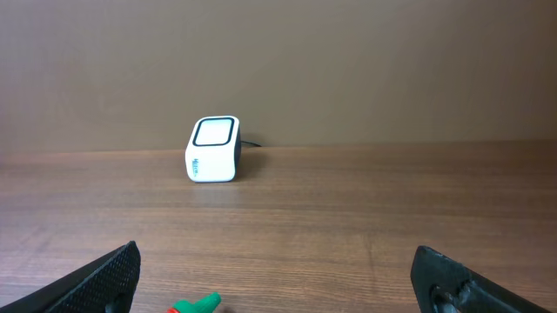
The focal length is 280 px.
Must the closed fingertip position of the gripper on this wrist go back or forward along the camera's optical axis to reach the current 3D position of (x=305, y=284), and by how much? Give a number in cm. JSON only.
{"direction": "forward", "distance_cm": 20.6}

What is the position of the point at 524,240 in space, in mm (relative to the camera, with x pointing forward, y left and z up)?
(333, -296, -101)

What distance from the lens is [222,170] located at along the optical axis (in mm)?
501

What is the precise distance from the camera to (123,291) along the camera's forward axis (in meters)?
0.09

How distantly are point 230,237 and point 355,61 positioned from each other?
0.40 metres

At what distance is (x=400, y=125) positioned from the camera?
594mm

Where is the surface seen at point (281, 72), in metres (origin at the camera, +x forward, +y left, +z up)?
(0.571, -0.011, 0.168)

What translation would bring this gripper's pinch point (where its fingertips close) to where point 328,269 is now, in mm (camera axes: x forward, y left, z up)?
(221, -59, -94)

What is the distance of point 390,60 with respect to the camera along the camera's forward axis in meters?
0.54

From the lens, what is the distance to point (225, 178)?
0.51 meters

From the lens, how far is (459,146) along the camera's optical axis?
1.867ft

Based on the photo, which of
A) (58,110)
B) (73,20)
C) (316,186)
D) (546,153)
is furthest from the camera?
(58,110)

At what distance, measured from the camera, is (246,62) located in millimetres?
569

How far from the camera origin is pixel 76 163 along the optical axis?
0.65m

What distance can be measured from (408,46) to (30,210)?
2.400 ft

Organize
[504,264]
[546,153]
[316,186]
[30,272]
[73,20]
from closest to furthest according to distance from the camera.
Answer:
[504,264] < [30,272] < [316,186] < [546,153] < [73,20]

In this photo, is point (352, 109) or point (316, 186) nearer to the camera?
point (316, 186)

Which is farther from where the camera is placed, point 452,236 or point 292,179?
point 292,179

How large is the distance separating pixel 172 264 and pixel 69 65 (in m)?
0.54

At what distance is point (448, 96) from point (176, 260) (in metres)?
0.57

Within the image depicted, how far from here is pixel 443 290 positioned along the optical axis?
0.08 meters

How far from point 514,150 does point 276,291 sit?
1.773ft

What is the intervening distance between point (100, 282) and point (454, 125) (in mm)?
664

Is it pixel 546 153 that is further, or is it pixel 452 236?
pixel 546 153

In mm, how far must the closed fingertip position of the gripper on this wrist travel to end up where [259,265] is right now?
253

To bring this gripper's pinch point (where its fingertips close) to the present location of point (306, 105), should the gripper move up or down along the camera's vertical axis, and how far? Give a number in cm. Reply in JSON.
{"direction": "up", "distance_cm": 14.0}

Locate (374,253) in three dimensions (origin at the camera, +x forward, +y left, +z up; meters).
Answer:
(0.333, -0.117, -0.116)
